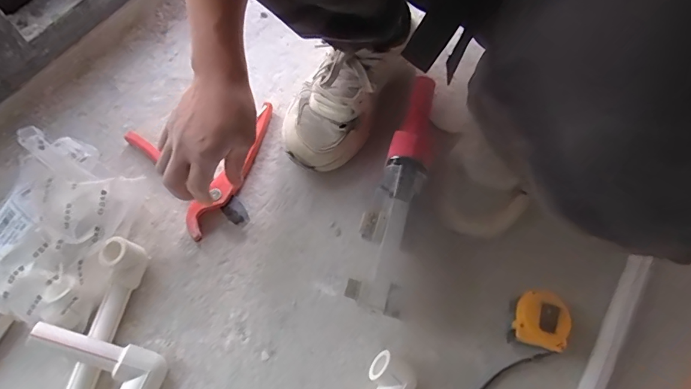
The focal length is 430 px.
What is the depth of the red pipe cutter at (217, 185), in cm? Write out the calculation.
Opposite edges: (124, 138), (272, 107)
Real span parallel to the image plane ≈ 20.1 cm
Span in pixels = √((272 − 124)² + (138 − 107)²) = 151 px
Distance = focal length × real span / span in pixels = 430 × 20.1 / 151 = 57.2 cm
